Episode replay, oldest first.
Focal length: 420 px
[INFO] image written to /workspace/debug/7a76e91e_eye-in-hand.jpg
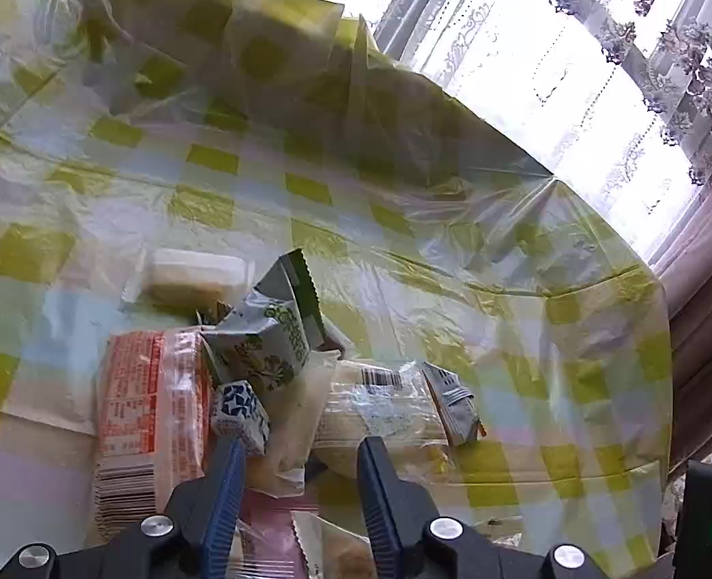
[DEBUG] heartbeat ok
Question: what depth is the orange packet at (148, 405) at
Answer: The depth is 14.2cm.

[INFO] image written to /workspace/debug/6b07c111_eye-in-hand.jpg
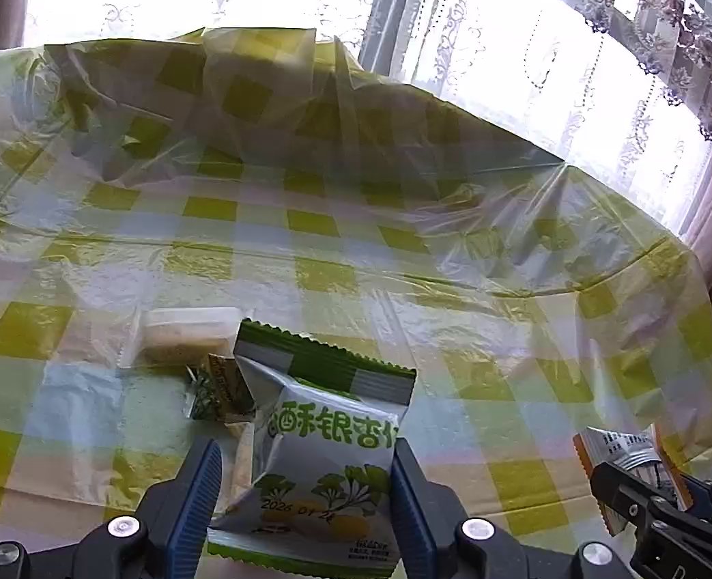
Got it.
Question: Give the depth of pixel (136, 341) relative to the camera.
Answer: It's roughly 23.3cm from the lens.

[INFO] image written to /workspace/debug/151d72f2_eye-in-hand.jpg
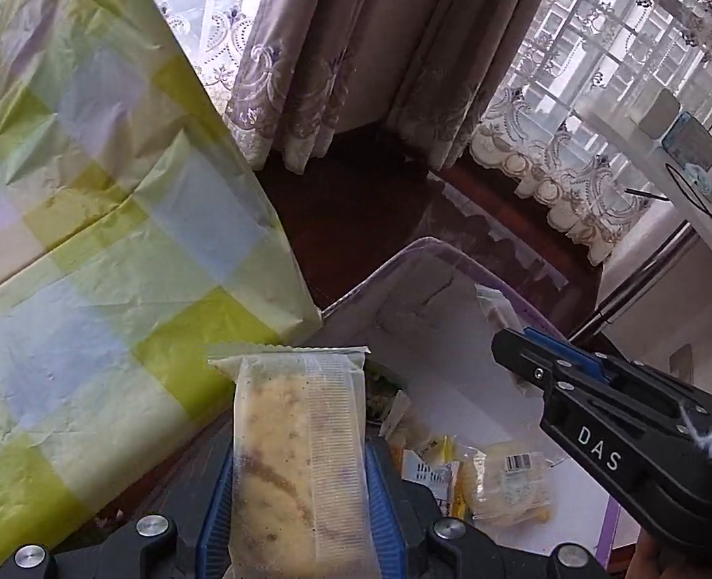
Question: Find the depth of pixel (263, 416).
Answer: That's 10.9cm.

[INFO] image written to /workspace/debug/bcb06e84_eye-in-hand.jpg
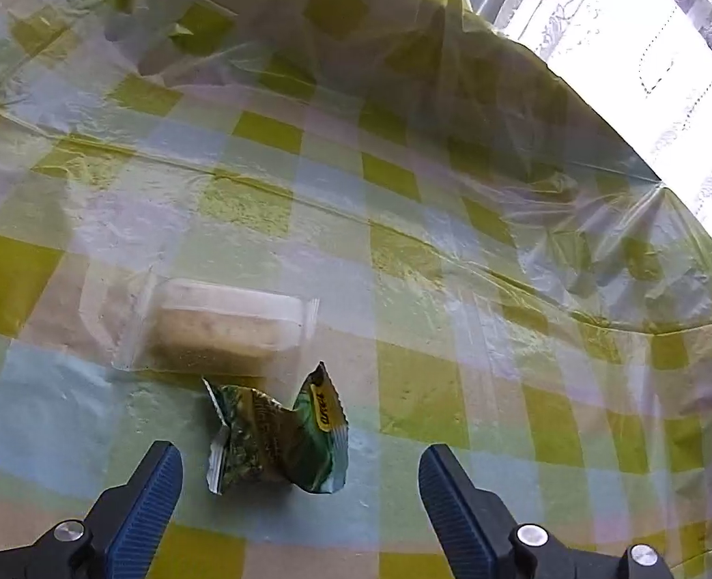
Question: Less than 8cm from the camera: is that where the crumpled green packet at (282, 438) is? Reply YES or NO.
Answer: NO

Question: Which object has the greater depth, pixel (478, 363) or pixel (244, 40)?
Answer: Probably pixel (244, 40).

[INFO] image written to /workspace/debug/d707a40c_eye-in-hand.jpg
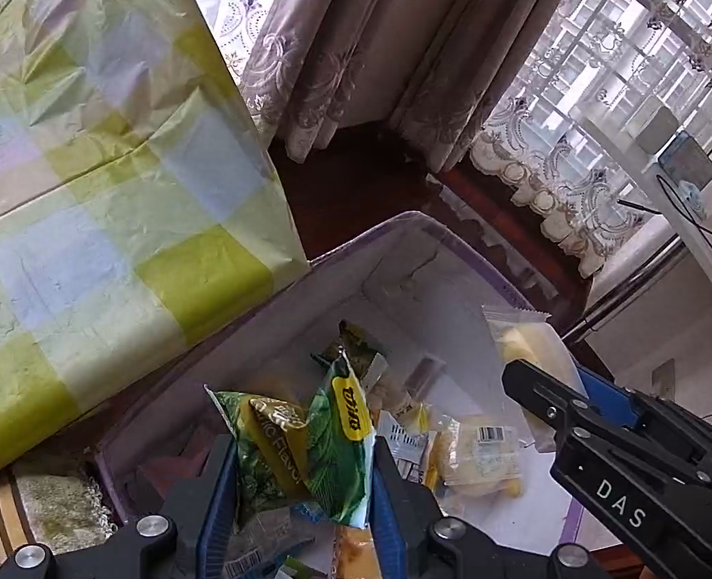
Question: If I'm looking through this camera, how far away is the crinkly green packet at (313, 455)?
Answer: Roughly 10.7cm.

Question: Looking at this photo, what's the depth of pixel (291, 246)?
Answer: About 22.7cm.

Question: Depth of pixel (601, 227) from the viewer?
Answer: I'd say 140.3cm.

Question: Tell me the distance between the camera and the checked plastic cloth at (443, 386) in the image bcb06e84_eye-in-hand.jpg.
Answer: The checked plastic cloth at (443, 386) in the image bcb06e84_eye-in-hand.jpg sits about 22.6cm away.

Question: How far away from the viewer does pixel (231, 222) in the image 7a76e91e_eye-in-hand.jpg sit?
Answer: Somewhere near 34.6cm.

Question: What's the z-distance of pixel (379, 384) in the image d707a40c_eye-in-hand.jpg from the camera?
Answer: That's 34.4cm.

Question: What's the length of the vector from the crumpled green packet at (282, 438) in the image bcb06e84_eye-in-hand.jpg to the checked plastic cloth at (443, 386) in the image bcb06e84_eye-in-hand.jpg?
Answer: The distance is about 11.7cm.

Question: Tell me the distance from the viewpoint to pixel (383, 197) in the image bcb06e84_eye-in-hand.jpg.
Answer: Around 33.7cm.

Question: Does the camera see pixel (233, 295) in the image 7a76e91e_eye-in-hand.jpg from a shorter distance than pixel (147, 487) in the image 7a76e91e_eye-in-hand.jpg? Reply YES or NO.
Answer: NO

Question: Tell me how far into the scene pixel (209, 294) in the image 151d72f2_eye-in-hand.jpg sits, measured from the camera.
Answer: Approximately 19.2cm.

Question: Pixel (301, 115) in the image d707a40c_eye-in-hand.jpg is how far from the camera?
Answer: Pixel (301, 115) in the image d707a40c_eye-in-hand.jpg sits about 107.6cm away.

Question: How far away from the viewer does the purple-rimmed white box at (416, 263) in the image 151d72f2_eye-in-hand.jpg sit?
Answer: About 33.7cm.

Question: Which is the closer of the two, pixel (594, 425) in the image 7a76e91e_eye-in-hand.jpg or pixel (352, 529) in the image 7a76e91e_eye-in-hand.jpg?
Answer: I'd say pixel (352, 529) in the image 7a76e91e_eye-in-hand.jpg.

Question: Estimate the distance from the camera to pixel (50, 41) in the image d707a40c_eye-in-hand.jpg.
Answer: Looks like 21.1cm.

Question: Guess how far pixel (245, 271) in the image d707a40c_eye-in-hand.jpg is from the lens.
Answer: 20.3cm, roughly.

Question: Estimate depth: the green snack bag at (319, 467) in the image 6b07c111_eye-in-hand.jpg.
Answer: I'd say 9.5cm.

